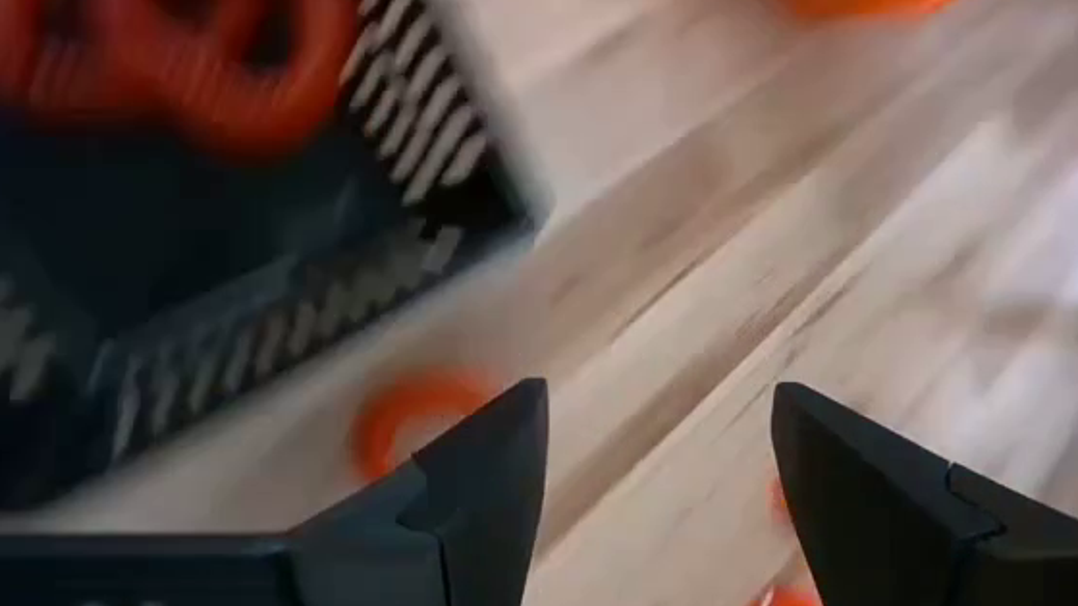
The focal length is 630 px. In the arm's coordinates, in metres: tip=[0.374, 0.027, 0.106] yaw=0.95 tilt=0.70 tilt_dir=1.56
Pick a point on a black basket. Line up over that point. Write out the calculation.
Black basket: pixel (178, 203)
Going straight down, the gripper lands at: (463, 377)
Gap right in the image ≈ -0.073 m
Gap up in the image ≈ 0.046 m
Image right, in the arm's axes = (cos(yaw), sin(yaw)) = (cos(0.95), sin(0.95)) = (0.582, 0.813)
Image up, in the arm's axes = (-sin(yaw), cos(yaw)) = (-0.813, 0.582)
Move = gap right * image right + gap up * image up = -0.073 * (0.582, 0.813) + 0.046 * (-0.813, 0.582) = (-0.080, -0.033) m
New position = tip + move = (0.374, 0.027) + (-0.080, -0.033) = (0.294, -0.006) m
Length of the move = sqrt((-0.080)^2 + (-0.033)^2) = 0.087 m
Already lined up (within 0.02 m)? 0.087 >= 0.02, so no
